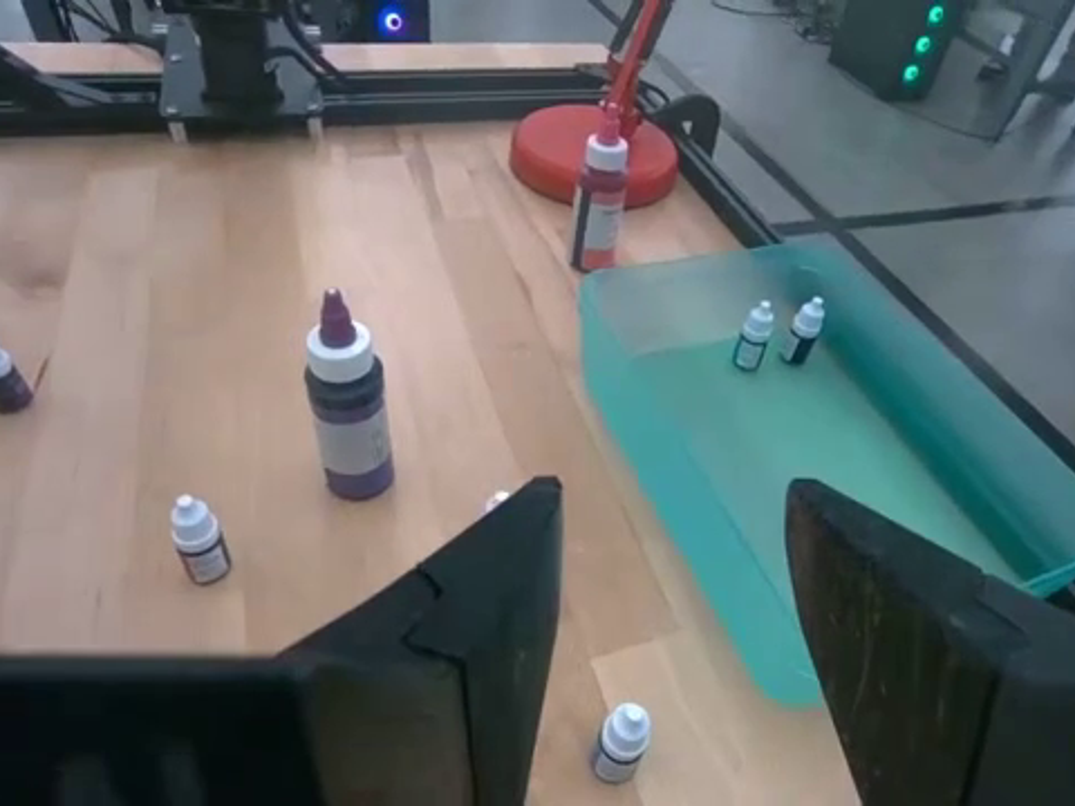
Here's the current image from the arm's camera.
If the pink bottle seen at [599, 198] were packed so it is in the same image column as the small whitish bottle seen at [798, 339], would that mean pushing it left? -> No.
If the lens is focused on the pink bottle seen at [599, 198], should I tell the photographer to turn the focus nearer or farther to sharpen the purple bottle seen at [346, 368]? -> Nearer.
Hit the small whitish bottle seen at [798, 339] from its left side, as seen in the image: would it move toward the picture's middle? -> No.
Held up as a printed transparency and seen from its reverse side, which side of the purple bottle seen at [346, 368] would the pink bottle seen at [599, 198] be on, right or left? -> Left.
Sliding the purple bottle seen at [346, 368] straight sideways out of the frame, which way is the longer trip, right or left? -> Right.
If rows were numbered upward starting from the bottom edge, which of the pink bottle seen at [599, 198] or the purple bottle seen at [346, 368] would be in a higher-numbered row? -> The pink bottle.
